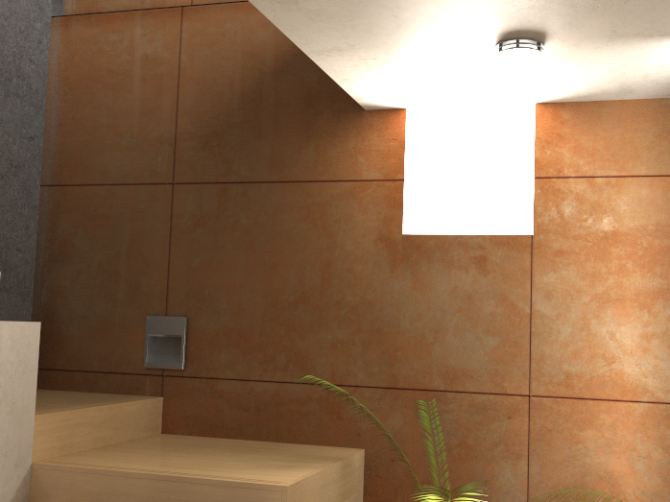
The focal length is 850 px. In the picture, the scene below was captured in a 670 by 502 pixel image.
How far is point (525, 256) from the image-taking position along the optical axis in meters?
3.79

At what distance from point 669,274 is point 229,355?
207 centimetres

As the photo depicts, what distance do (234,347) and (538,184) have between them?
1647mm

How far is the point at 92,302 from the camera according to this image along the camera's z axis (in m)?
4.44

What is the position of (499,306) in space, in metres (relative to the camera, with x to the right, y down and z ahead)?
(0.74, 0.25, 3.81)

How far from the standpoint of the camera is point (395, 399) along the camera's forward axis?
154 inches

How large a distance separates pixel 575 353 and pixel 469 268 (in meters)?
0.60

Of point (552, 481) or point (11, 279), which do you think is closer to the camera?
point (552, 481)

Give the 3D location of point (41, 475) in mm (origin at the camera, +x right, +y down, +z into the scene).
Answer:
(-1122, 860, 3287)

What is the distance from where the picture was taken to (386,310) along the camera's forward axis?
3.96 metres

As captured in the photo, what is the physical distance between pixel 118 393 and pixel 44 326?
0.56 m

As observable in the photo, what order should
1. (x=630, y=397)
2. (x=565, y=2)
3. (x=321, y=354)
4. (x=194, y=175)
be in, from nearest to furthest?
(x=565, y=2) < (x=630, y=397) < (x=321, y=354) < (x=194, y=175)

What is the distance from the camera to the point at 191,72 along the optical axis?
173 inches

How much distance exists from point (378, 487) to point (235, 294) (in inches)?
45.3

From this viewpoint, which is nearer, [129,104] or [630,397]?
[630,397]

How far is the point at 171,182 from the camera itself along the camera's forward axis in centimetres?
437

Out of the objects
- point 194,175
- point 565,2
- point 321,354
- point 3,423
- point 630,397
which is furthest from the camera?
point 194,175

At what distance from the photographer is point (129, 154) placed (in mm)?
4459

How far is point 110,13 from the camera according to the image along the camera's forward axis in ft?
15.0

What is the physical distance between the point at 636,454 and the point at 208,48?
9.25ft

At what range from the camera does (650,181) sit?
3.66 metres

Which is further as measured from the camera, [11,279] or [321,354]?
[11,279]

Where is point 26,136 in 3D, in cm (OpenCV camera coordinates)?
(-161, -60, 449)
